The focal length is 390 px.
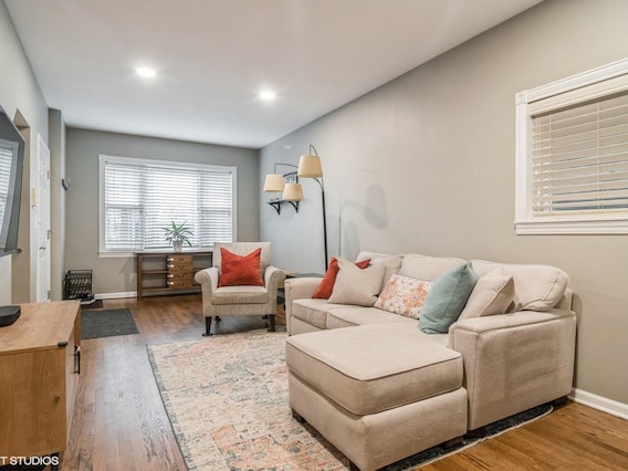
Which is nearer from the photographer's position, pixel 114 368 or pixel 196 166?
pixel 114 368

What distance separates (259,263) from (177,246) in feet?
7.92

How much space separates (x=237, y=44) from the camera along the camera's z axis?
3169 mm

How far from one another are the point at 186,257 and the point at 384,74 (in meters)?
4.16

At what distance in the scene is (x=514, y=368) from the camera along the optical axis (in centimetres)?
200

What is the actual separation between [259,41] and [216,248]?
7.96 ft

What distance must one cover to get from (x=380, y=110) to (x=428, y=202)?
1.19m

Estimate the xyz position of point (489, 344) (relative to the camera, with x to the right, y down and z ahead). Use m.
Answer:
(0.85, 0.53, 1.88)

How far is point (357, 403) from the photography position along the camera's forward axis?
1604 millimetres

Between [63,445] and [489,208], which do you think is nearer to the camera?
[63,445]

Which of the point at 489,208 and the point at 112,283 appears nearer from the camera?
the point at 489,208

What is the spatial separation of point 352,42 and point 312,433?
2792mm

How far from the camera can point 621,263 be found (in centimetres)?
218

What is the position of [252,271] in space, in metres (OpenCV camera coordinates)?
(-0.67, 0.39, 4.32)

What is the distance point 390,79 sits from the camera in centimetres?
382

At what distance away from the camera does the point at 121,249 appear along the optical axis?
6237 millimetres

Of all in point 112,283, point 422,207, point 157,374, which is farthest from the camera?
point 112,283

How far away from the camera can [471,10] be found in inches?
104

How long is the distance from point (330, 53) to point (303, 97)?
3.67 feet

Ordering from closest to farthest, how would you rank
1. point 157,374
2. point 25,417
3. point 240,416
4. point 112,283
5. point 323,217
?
point 25,417
point 240,416
point 157,374
point 323,217
point 112,283

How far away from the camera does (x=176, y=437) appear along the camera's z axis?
6.57 ft

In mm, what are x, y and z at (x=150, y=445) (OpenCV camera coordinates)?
(-803, 1033, 1950)

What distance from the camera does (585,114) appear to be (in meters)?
2.40
